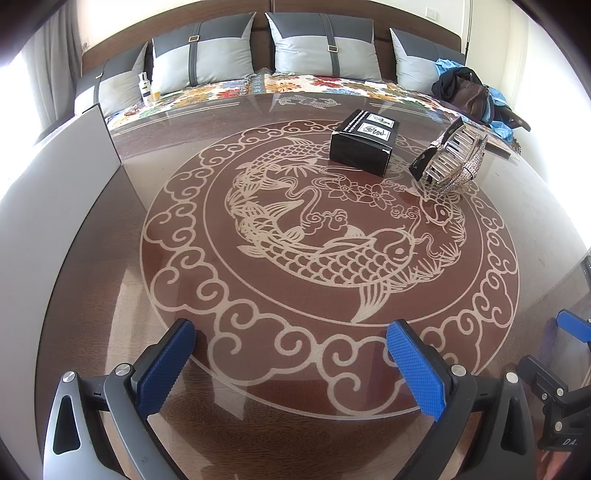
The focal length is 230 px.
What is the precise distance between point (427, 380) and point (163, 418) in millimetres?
125

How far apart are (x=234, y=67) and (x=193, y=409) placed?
1.21 m

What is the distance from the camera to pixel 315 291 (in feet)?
0.42

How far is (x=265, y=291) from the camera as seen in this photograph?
0.422 feet

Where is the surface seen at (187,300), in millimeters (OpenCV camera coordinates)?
(-60, 26, 125)

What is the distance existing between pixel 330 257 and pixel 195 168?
0.17 metres

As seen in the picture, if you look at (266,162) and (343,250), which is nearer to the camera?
(343,250)

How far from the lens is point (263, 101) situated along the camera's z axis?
34.7 cm

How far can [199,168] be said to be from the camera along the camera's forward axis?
20.8cm

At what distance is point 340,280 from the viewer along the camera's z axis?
5.21 inches

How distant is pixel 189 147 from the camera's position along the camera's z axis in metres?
0.24

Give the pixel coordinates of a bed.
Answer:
(296, 83)

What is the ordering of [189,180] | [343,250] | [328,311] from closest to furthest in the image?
[328,311], [343,250], [189,180]

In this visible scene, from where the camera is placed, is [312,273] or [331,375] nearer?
[331,375]

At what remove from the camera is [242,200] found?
0.573 feet

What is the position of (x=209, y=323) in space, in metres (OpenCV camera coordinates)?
(-0.044, 0.037, 0.117)

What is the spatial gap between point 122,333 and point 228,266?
0.276ft

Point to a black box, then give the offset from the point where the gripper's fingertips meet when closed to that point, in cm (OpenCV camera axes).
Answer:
[364,141], offset (6.7, -13.6, 4.5)

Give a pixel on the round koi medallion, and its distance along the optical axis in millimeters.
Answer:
(329,244), 148 millimeters

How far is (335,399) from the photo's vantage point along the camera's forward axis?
3.66 inches
